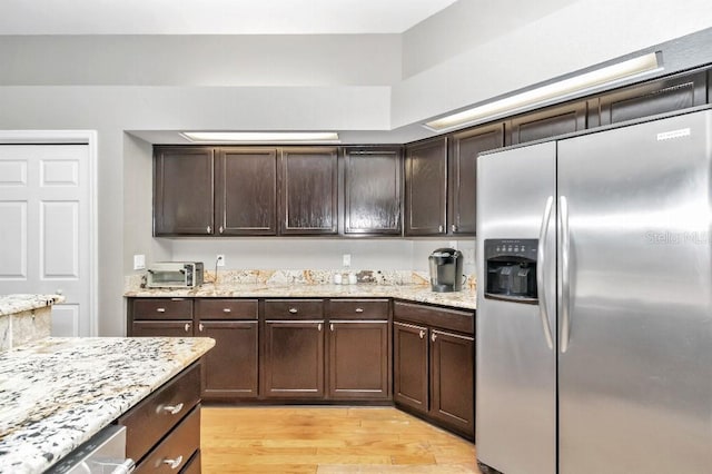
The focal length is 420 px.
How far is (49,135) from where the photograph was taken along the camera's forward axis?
130 inches

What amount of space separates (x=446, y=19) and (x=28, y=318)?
3.14m

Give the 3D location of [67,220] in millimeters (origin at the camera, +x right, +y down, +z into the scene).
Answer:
(-2306, -129, 3361)

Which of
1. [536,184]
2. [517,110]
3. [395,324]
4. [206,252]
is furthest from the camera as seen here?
[206,252]

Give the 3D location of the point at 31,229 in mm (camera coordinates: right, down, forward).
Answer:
(-2592, -58, 3363)

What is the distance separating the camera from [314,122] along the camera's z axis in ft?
10.8

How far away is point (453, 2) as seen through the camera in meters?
3.06

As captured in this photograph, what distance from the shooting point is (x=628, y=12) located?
194 cm

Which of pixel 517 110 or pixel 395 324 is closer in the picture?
pixel 517 110

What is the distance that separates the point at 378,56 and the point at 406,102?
68cm

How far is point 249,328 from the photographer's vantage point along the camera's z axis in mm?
3365

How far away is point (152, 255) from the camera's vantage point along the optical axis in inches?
148

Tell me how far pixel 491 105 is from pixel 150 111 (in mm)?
2565

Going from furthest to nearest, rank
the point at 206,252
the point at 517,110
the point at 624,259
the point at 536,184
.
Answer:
the point at 206,252, the point at 517,110, the point at 536,184, the point at 624,259

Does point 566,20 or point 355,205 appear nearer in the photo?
point 566,20

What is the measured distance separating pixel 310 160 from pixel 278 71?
0.79 metres

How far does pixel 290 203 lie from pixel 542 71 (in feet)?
7.24

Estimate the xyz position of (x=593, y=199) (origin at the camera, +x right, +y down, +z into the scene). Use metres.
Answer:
(1.08, -0.17, 1.92)

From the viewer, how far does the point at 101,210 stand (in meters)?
3.33

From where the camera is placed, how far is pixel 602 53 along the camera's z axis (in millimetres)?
2025

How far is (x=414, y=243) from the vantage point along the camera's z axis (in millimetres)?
4020

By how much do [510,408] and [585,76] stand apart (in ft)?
5.94
